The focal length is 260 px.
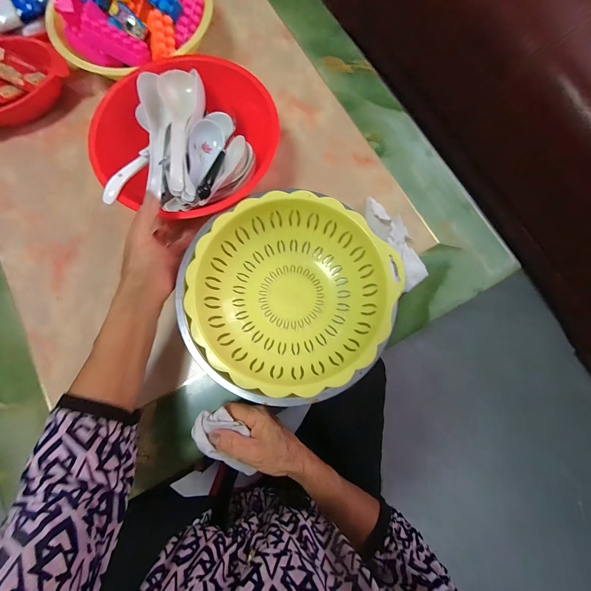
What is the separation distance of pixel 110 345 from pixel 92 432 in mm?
83

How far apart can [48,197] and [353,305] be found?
0.502 metres

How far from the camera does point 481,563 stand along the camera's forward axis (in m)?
1.031

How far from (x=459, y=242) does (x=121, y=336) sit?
467 millimetres

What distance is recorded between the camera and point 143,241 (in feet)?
0.945

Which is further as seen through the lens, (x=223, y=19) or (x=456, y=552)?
(x=456, y=552)

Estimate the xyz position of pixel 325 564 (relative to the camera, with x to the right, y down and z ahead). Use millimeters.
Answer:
(29, 261, 254)

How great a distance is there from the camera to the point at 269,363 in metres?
0.340

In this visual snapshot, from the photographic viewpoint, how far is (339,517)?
0.991 feet

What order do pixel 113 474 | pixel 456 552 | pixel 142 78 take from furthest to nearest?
pixel 456 552
pixel 142 78
pixel 113 474

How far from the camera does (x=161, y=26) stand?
391 millimetres

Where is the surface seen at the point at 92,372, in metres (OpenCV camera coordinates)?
(-0.208, 0.079, 0.268)

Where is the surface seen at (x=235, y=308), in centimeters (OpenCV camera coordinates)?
(-8.5, 1.8, 36.9)

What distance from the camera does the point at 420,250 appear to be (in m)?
0.395

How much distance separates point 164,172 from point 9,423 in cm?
39.3

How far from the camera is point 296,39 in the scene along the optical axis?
48.0cm

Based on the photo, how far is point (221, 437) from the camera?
0.950 ft

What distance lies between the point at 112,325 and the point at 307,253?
0.257 m

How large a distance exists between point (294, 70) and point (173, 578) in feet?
2.313

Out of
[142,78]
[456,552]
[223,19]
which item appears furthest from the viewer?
[456,552]

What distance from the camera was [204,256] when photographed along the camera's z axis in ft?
1.079

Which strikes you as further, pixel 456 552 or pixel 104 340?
pixel 456 552
